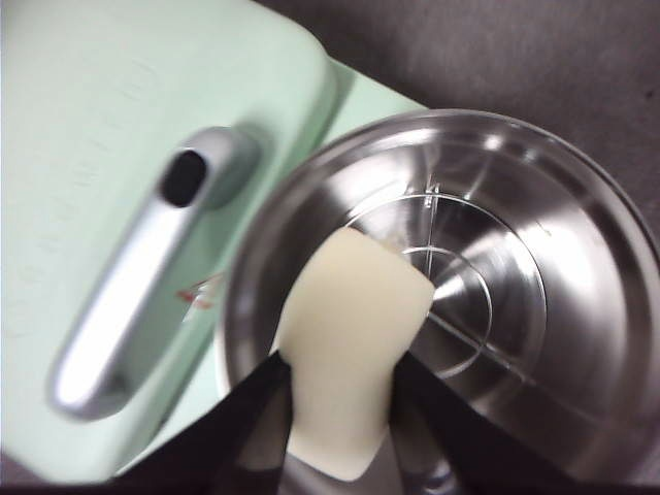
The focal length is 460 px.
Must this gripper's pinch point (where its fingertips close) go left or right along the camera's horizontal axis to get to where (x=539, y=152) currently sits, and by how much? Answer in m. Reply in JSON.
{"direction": "right", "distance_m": 0.069}

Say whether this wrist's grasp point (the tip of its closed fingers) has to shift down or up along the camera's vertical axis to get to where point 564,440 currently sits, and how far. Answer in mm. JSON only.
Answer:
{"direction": "down", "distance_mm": 44}

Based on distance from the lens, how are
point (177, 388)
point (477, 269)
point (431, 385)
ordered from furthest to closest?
point (177, 388) → point (477, 269) → point (431, 385)

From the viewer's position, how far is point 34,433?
22.9 centimetres

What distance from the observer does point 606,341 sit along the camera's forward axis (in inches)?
6.70

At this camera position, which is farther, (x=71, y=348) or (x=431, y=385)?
(x=71, y=348)

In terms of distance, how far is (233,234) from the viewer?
222 mm

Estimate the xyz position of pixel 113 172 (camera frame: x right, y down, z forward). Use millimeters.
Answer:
(-106, -35, 222)

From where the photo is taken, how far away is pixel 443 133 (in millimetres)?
171

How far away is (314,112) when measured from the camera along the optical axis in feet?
0.74

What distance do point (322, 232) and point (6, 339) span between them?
168 mm

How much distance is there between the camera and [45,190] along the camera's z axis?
225mm

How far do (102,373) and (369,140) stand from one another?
14.1 centimetres

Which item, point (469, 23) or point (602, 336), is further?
point (469, 23)

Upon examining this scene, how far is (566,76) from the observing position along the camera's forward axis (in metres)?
0.29

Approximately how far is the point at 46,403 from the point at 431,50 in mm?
296

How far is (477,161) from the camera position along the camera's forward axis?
181 millimetres

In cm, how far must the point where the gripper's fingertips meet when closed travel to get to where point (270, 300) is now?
6.6

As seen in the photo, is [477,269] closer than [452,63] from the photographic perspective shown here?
Yes

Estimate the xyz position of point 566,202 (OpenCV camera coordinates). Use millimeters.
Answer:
(82, -16, 167)

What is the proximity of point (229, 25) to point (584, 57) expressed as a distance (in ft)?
0.71

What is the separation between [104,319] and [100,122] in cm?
9.7

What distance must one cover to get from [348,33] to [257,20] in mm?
103

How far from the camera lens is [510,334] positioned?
0.21 meters

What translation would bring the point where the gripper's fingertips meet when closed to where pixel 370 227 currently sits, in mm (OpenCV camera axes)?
(13, -38, 83)

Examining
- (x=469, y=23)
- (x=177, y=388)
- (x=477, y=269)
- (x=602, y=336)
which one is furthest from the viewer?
(x=469, y=23)

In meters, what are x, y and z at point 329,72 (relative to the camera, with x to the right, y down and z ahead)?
(-0.004, -0.085, 0.229)
